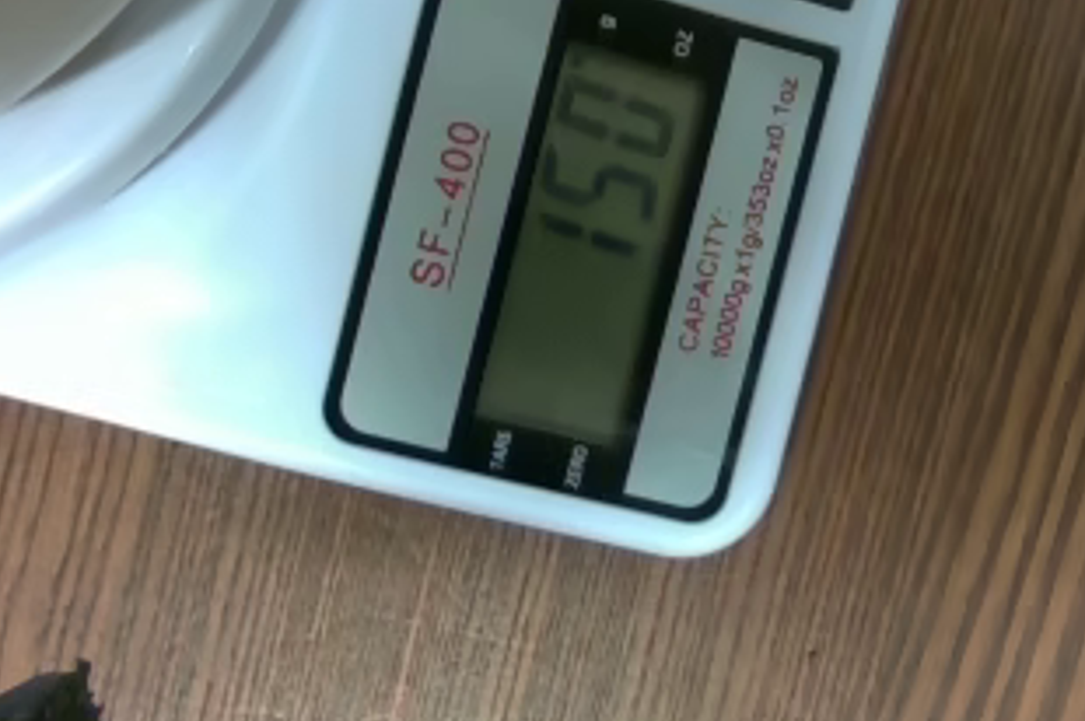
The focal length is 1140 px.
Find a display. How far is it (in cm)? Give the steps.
Position in the image: (624, 134)
Edge pixels: (549, 431), (639, 64)
Size in the image = √((639 − 549)² + (431 − 64)²) = 378 px
True size ≈ 5.1 cm
Depth = focal length × true size / size in the image = 1140 × 5.1 / 378 = 15.4 cm
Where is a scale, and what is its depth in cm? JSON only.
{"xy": [505, 36], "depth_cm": 15.0}
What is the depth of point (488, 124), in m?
0.151
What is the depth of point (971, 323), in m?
0.172
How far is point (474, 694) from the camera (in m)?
0.174
